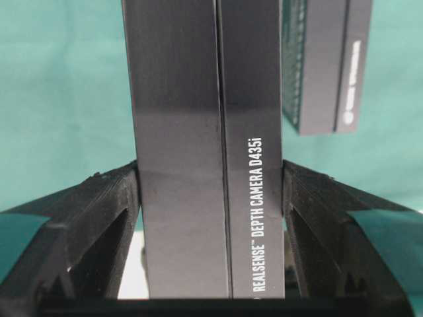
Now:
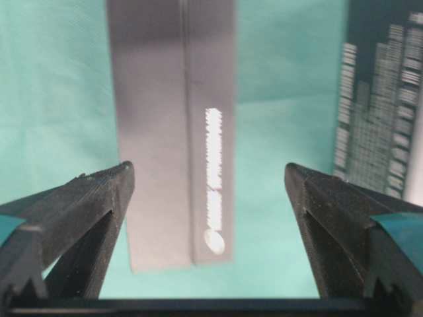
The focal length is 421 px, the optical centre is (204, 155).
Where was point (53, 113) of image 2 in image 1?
[86, 33]
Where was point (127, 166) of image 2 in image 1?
on the gripper
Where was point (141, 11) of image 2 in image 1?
out of view
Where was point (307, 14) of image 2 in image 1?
out of view
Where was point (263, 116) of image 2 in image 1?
hidden
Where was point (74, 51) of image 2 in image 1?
out of view
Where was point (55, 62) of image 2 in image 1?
out of view
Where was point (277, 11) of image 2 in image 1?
out of view
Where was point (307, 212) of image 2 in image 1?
on the gripper
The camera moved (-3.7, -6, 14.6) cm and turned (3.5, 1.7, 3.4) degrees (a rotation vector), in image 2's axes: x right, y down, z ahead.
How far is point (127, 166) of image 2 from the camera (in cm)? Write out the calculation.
In image 1: it moves with the camera, so can't triangulate
Estimated depth ≈ 15.7 cm
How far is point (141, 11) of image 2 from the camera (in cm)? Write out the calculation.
In image 1: out of view, so can't triangulate
Estimated depth ≈ 16.7 cm
